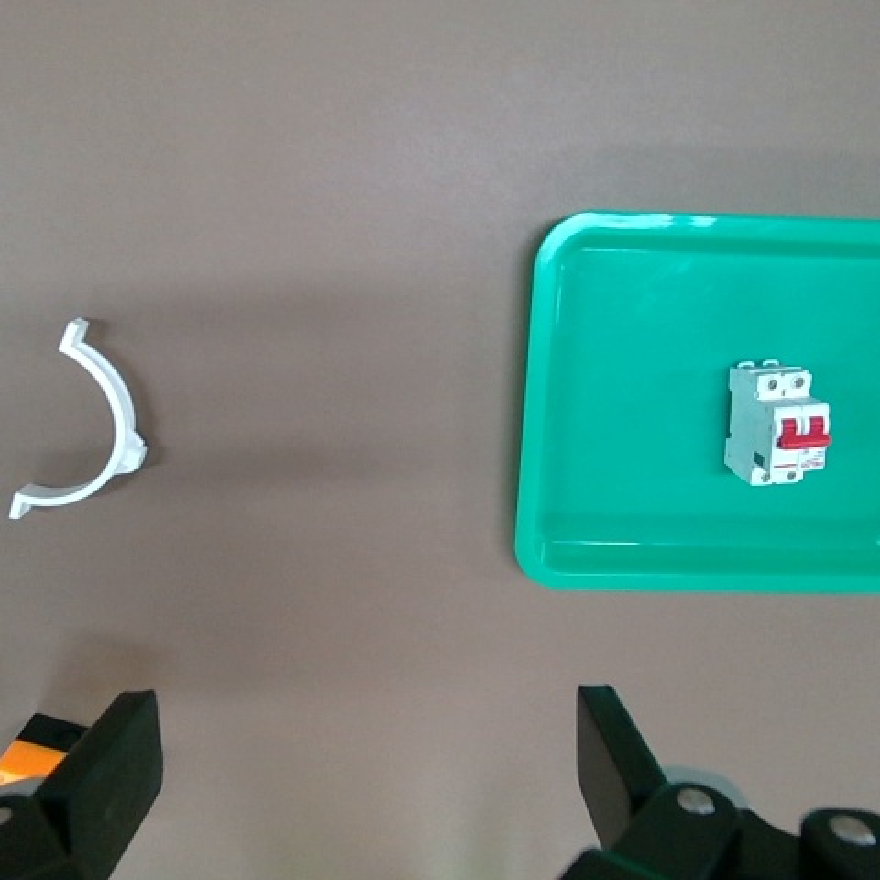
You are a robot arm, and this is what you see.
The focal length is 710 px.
Input: I need the offset from my fingertips to the green tray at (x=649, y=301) along my own left/right, up/down and forward/back axes.
[A] left: 176 mm, up: 119 mm, forward: 338 mm
[B] right: 176 mm, down: 119 mm, forward: 338 mm
[C] right: 176 mm, up: 119 mm, forward: 338 mm
[D] left: 176 mm, down: 119 mm, forward: 338 mm
Output: C
Input: What lateral offset separates the circuit breaker at (x=780, y=426) from the gripper's fingertips?
[A] left: 243 mm
[B] right: 243 mm
Output: B
Input: Give me the depth of the circuit breaker at (x=780, y=426).
[A] 445 mm
[B] 820 mm
Output: A
Input: Where does the circuit breaker at (x=780, y=426) lie vertically with respect to the gripper's line of approach, according to the wrist camera?
[A] down: 37 mm
[B] up: 37 mm
Output: B
